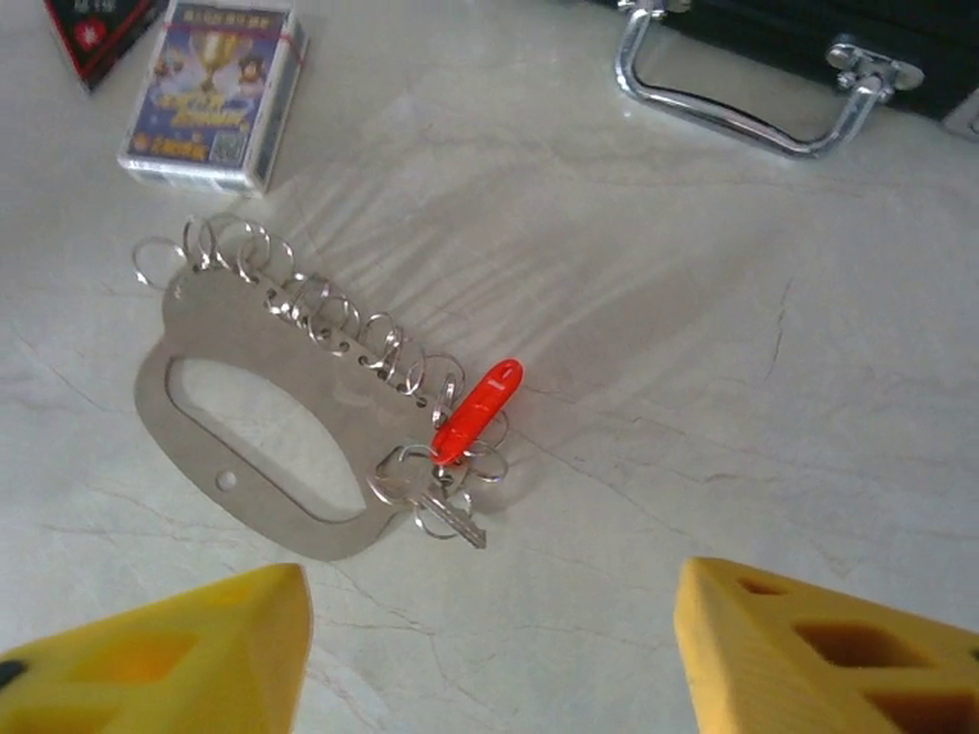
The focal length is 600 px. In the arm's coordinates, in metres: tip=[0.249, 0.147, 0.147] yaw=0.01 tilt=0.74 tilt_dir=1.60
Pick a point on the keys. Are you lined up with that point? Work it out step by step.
Keys: pixel (455, 516)
Where the gripper would land if lowered straight down: (497, 563)
Gap right in the picture ≈ -0.016 m
Gap up in the picture ≈ 0.018 m
Picture right, in the arm's axes = (cos(yaw), sin(yaw)) = (cos(0.01), sin(0.01)) = (1.000, 0.010)
Picture up, in the arm's axes = (-sin(yaw), cos(yaw)) = (-0.010, 1.000)
Move = gap right × picture right + gap up × picture up = -0.016 × (1.000, 0.010) + 0.018 × (-0.010, 1.000) = (-0.016, 0.018) m
New position = tip + move = (0.249, 0.147) + (-0.016, 0.018) = (0.233, 0.165) m
Length of the move = √((-0.016)² + 0.018²) = 0.024 m
Lined up (within 0.02 m)? 0.024 ≥ 0.02, so no
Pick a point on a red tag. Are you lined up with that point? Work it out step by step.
Red tag: pixel (476, 410)
Where the gripper would land if lowered straight down: (497, 563)
Gap right in the picture ≈ -0.007 m
Gap up in the picture ≈ 0.054 m
Picture right, in the arm's axes = (cos(yaw), sin(yaw)) = (cos(0.01), sin(0.01)) = (1.000, 0.010)
Picture up, in the arm's axes = (-sin(yaw), cos(yaw)) = (-0.010, 1.000)
Move = gap right × picture right + gap up × picture up = -0.007 × (1.000, 0.010) + 0.054 × (-0.010, 1.000) = (-0.008, 0.054) m
New position = tip + move = (0.249, 0.147) + (-0.008, 0.054) = (0.241, 0.201) m
Length of the move = √((-0.008)² + 0.054²) = 0.055 m
Lined up (within 0.02 m)? 0.055 ≥ 0.02, so no
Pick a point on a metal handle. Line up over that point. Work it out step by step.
Metal handle: pixel (722, 113)
Where the gripper would land if lowered straight down: (497, 563)
Gap right in the picture ≈ 0.099 m
Gap up in the picture ≈ 0.184 m
Picture right, in the arm's axes = (cos(yaw), sin(yaw)) = (cos(0.01), sin(0.01)) = (1.000, 0.010)
Picture up, in the arm's axes = (-sin(yaw), cos(yaw)) = (-0.010, 1.000)
Move = gap right × picture right + gap up × picture up = 0.099 × (1.000, 0.010) + 0.184 × (-0.010, 1.000) = (0.097, 0.185) m
New position = tip + move = (0.249, 0.147) + (0.097, 0.185) = (0.346, 0.332) m
Length of the move = √(0.097² + 0.185²) = 0.209 m
Already lined up (within 0.02 m)? 0.209 ≥ 0.02, so no
